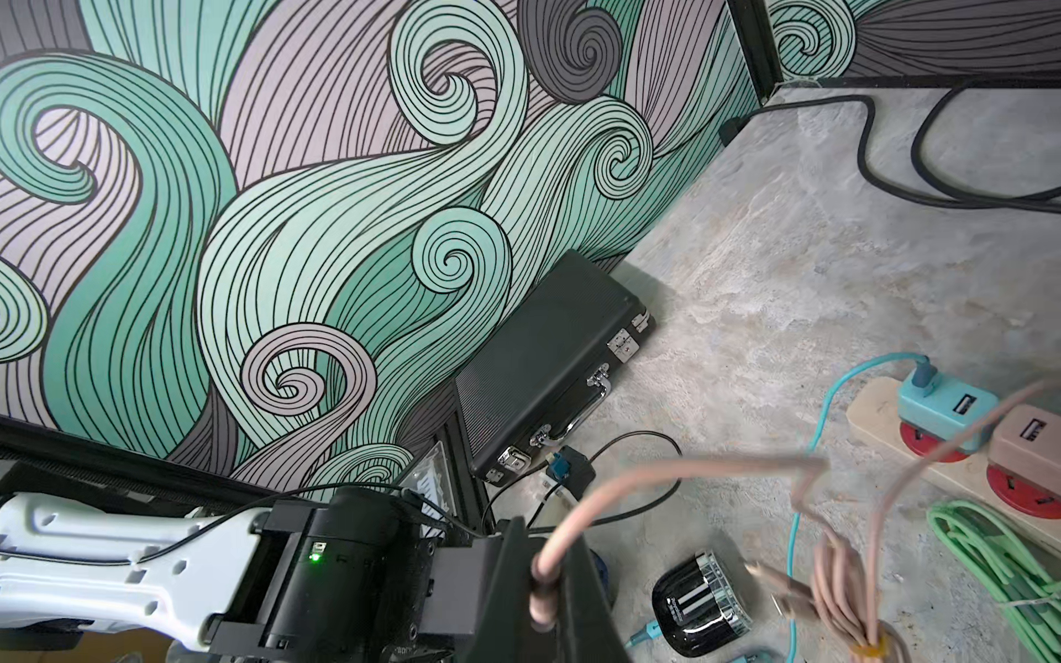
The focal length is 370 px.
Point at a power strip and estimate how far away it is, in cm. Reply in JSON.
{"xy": [875, 406], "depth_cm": 28.7}
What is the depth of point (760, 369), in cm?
38.1
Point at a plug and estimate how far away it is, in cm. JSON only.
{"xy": [941, 404], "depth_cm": 22.5}
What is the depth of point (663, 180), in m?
0.63
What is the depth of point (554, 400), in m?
0.47
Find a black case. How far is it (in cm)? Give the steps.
Location: (536, 380)
Edges: (469, 455), (620, 285)
Span in pixels = √((620 - 469)² + (455 - 285)²) = 227 px
Real span ≈ 28.5 cm
Depth = focal length × real span / span in pixels = 370 × 28.5 / 227 = 46.5 cm
